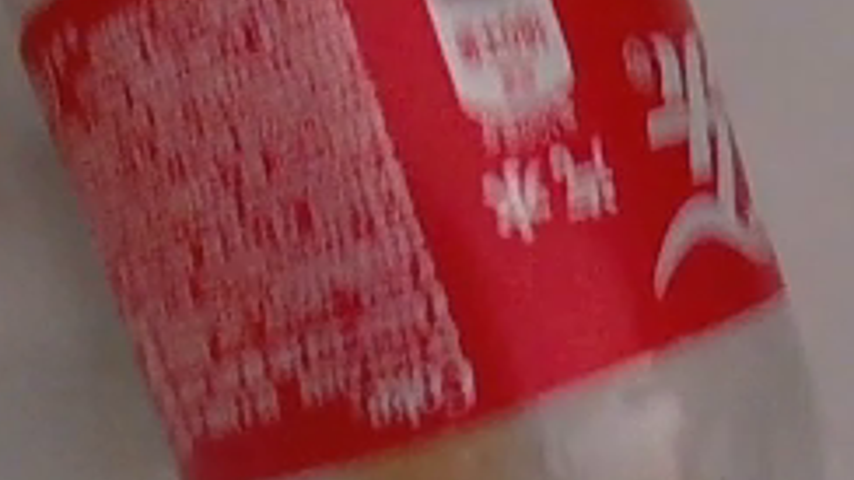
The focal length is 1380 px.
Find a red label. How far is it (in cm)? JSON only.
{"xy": [393, 127], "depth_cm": 10.6}
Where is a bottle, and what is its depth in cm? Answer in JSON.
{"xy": [369, 64], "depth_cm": 10.5}
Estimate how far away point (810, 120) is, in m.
0.191
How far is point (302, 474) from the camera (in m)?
0.111
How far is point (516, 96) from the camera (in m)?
0.108
